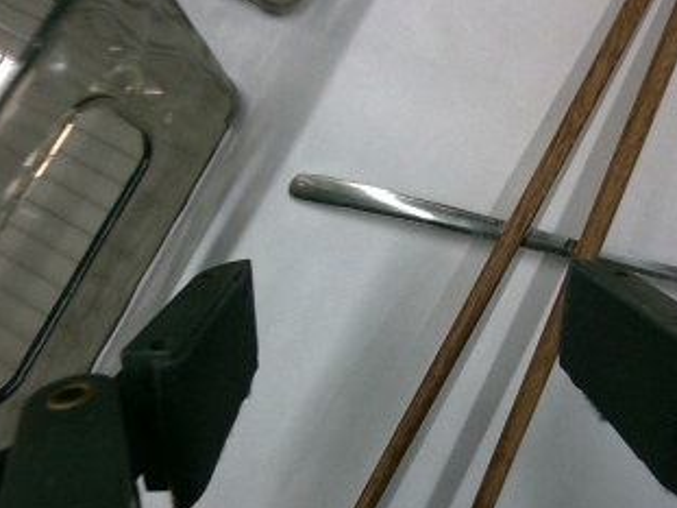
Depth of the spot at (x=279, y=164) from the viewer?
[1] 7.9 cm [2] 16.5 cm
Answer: 2
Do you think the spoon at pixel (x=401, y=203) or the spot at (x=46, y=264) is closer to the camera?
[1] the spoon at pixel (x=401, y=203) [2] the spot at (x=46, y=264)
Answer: 2
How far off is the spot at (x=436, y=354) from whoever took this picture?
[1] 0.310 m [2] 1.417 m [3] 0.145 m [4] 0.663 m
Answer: 3
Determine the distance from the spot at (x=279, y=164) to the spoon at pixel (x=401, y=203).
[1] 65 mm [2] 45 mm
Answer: 2
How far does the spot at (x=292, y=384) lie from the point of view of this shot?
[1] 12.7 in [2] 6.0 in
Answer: 2
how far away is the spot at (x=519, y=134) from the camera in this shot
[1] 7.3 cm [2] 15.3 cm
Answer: 2
